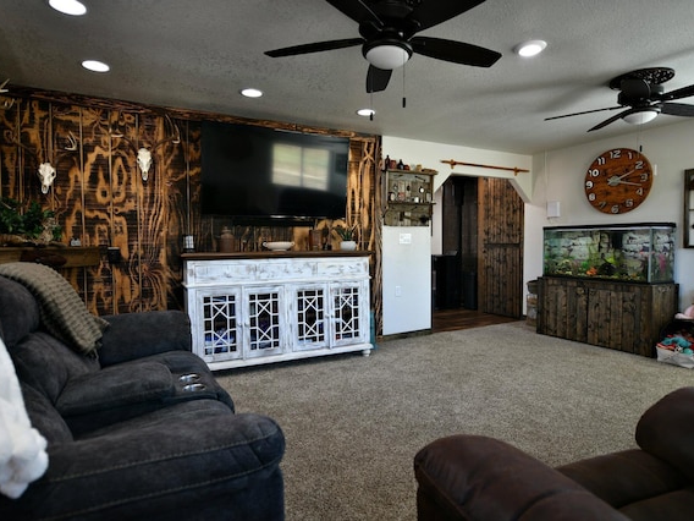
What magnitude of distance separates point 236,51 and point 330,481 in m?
2.65

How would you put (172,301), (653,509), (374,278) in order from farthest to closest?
(374,278) → (172,301) → (653,509)

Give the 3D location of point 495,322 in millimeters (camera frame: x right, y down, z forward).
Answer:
(2234, 928, 6115)

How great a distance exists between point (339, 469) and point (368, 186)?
3401mm

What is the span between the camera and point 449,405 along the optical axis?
117 inches

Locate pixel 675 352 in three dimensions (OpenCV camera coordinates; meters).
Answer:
(3.21, 0.90, 3.93)

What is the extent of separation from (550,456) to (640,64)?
275 cm

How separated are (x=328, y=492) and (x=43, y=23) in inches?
118

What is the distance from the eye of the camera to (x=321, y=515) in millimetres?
1783

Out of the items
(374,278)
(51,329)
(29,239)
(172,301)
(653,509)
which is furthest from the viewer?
(374,278)

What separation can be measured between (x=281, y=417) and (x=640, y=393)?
2.79 metres

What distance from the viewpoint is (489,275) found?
6.95m

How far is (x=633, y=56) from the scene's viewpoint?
2.77 metres

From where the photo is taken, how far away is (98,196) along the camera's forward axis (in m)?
3.71

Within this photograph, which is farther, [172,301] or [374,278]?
[374,278]

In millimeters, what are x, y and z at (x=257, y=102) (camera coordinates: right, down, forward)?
(-819, -1447, 3775)

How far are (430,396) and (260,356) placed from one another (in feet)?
5.36

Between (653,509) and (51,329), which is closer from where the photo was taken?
(653,509)

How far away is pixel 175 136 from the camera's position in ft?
13.0

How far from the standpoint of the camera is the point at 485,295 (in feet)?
23.0

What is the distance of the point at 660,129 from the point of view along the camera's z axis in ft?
14.9

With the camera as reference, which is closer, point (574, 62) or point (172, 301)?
point (574, 62)

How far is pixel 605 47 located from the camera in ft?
8.62
